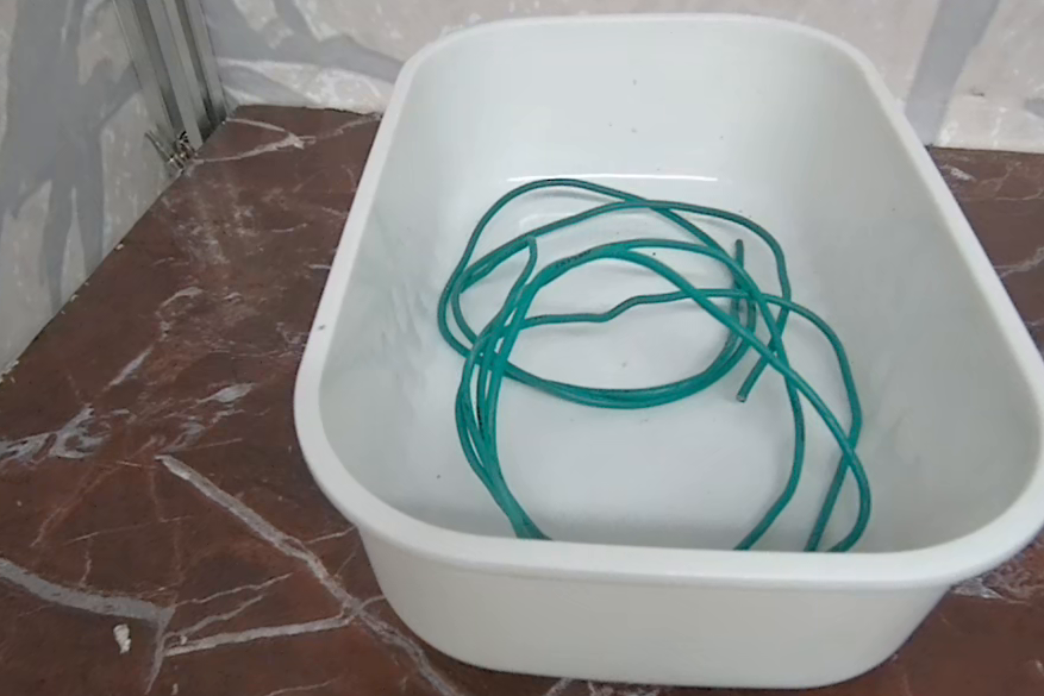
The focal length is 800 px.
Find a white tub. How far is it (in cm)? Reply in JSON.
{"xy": [732, 112], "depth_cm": 31.4}
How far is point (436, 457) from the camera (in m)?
0.25
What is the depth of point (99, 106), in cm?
41.4
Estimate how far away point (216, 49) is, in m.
0.46
